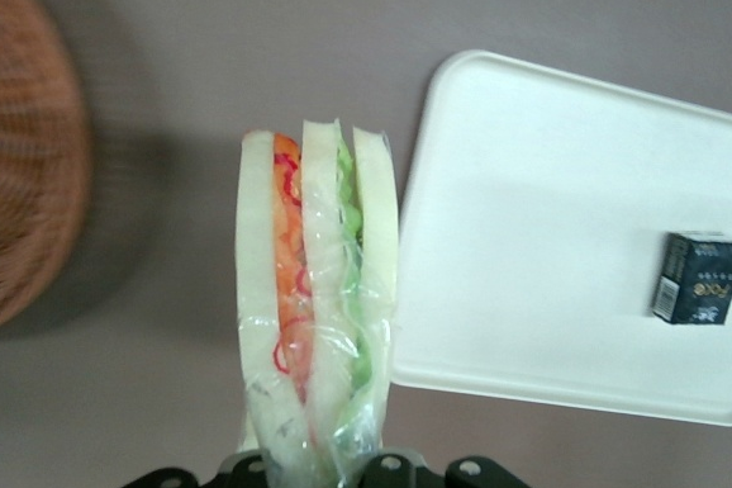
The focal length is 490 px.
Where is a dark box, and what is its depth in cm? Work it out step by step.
Location: (702, 261)
Opposite edges: (689, 323), (708, 234)
Span in the image = sqrt((708 - 689)**2 + (323 - 234)**2) = 91 px
Real span ~ 7.4 cm
Depth = focal length * real span / span in the image = 490 * 7.4 / 91 = 39.8 cm
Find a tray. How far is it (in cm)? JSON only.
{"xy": [554, 179], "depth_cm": 38.0}
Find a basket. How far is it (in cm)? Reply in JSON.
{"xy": [36, 126], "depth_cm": 31.6}
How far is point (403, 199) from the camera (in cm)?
37.3
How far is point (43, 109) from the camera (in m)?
0.31
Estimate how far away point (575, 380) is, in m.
0.43
